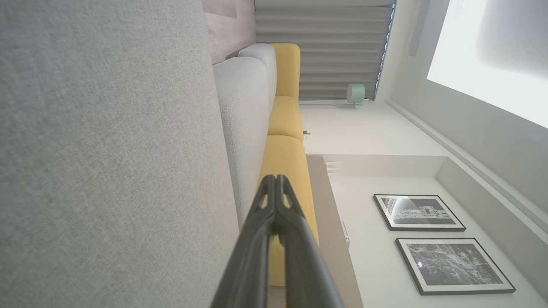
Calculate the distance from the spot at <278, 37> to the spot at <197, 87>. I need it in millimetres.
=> 3585
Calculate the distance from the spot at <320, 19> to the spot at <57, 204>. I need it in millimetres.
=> 3873
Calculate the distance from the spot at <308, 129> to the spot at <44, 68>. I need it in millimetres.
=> 2705
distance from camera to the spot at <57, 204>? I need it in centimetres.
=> 11.4
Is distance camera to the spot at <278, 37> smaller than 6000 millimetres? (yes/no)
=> Yes
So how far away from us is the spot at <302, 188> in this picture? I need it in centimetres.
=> 122.3
